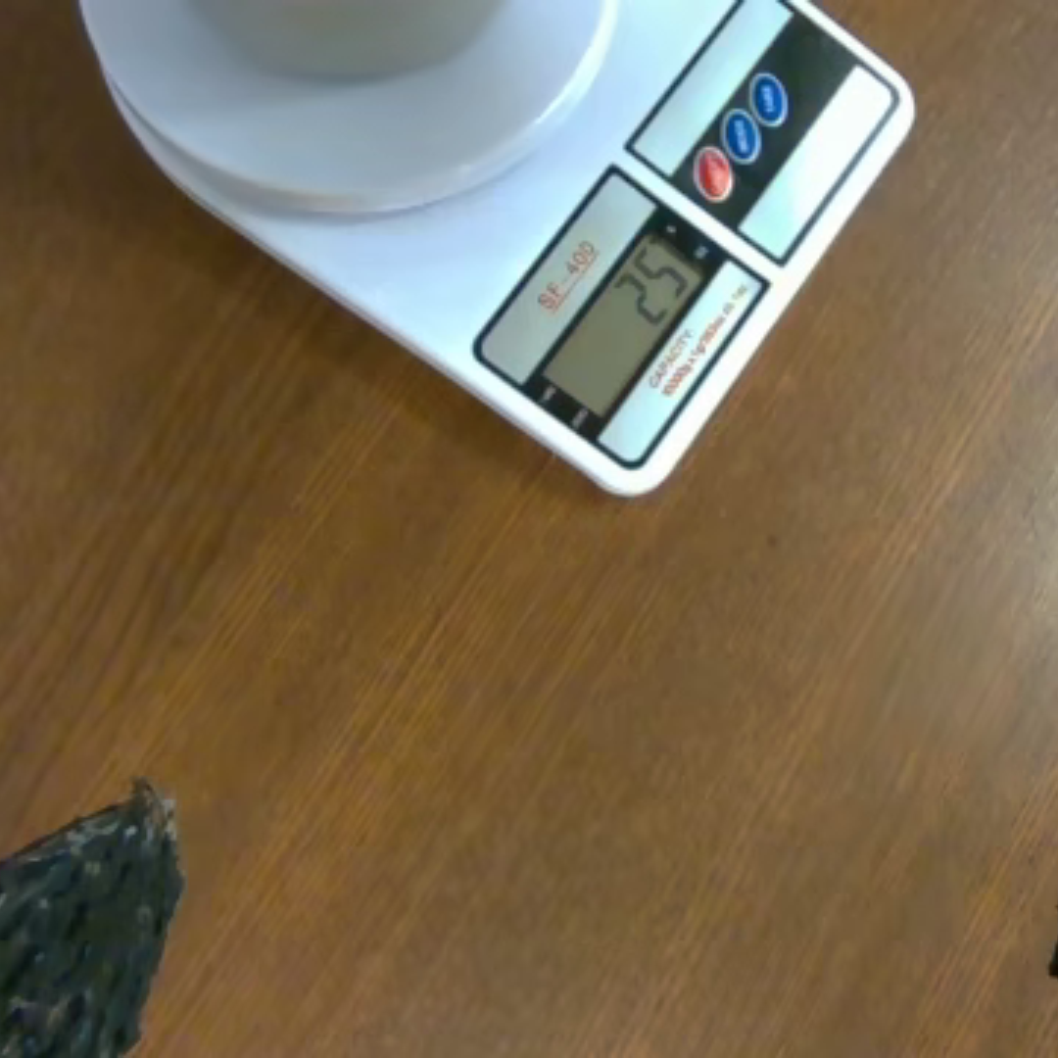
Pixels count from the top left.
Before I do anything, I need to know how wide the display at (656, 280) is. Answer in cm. 2.0 cm.
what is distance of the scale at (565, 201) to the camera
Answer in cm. 26.4 cm.
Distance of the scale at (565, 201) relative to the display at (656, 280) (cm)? 3.3 cm.
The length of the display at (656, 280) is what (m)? 0.052 m.
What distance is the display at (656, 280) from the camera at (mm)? 266 mm.
